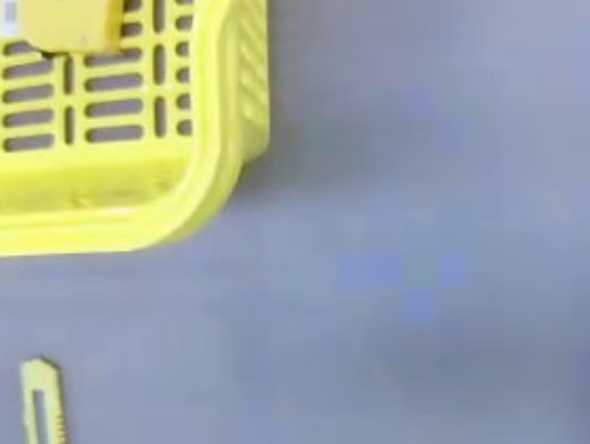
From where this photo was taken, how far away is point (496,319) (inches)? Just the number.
14.3
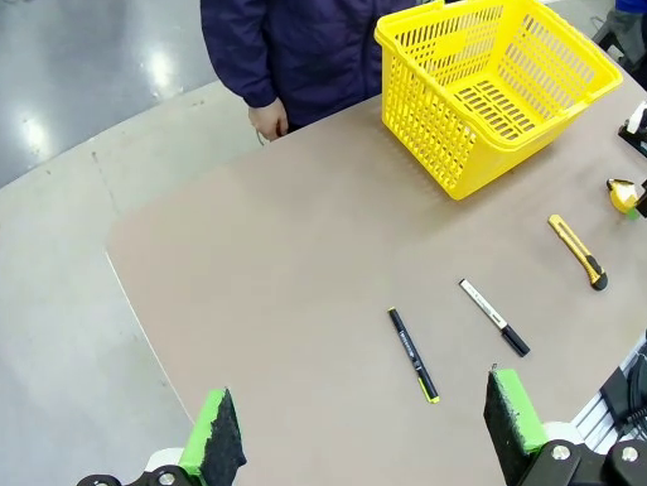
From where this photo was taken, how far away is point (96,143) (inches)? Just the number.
68.6
